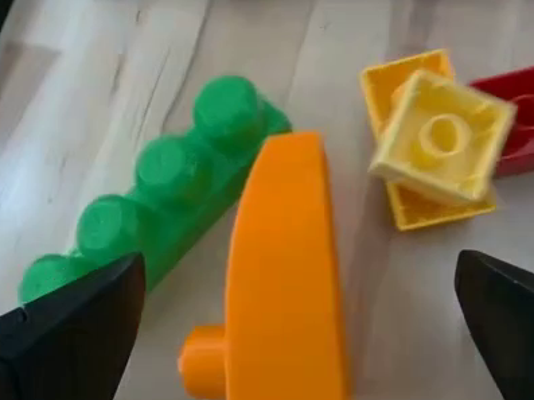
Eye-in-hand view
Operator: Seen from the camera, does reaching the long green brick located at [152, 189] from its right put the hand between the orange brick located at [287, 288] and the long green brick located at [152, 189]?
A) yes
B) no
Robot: A
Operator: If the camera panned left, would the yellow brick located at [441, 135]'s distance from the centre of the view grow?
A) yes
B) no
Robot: A
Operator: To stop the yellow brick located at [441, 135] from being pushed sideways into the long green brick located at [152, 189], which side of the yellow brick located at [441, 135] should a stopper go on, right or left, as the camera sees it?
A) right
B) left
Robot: B
